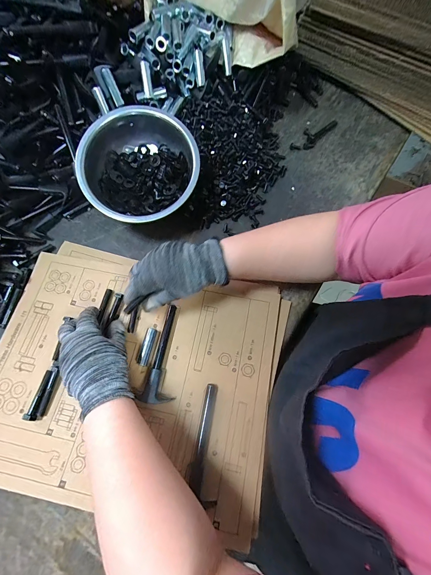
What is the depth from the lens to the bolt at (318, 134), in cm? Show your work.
Edges: (303, 149), (335, 120)
Actual size parallel to the image plane ≈ 8.4 cm
Size in pixels = √((335 - 303)² + (149 - 120)²) = 43 px
Focal length ≈ 260 px
Distance = focal length · actual size / size in pixels = 260 · 8.4 / 43 = 50.8 cm
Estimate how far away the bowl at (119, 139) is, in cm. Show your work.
Edges: (74, 164), (199, 164)
Actual size parallel to the image plane ≈ 19.7 cm
Size in pixels = 199 - 74 = 125 px
Distance = focal length · actual size / size in pixels = 260 · 19.7 / 125 = 41.0 cm
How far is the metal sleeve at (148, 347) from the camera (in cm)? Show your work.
Edges: (153, 327), (141, 366)
Actual size parallel to the image plane ≈ 5.6 cm
Size in pixels = √((153 - 141)² + (366 - 327)²) = 41 px
Distance = focal length · actual size / size in pixels = 260 · 5.6 / 41 = 35.5 cm
